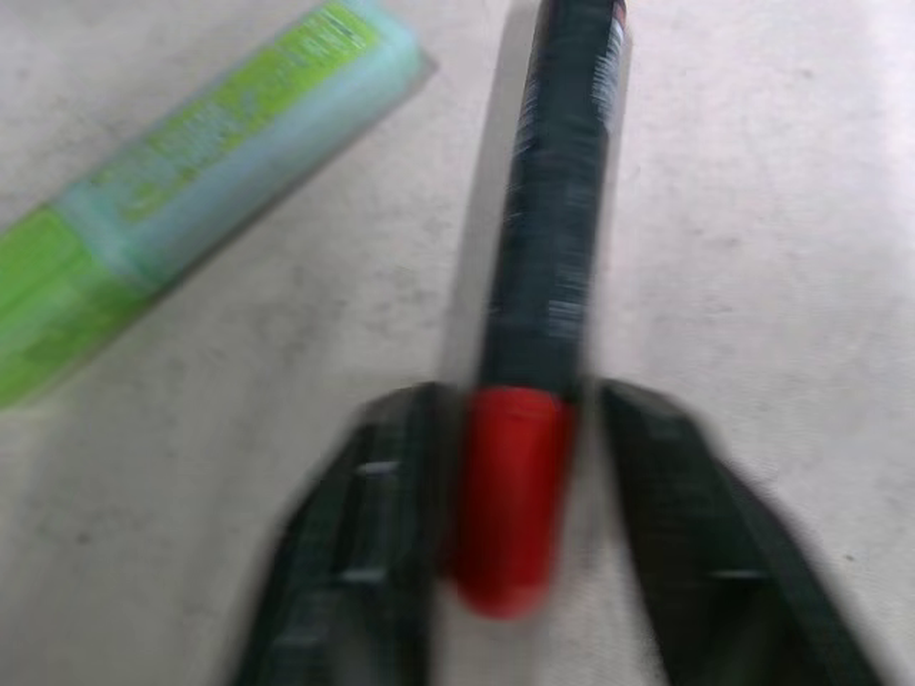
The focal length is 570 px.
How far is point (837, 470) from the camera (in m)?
0.095
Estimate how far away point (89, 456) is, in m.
0.099
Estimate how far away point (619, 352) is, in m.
0.103
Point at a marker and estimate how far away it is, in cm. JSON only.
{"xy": [519, 436], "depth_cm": 9.1}
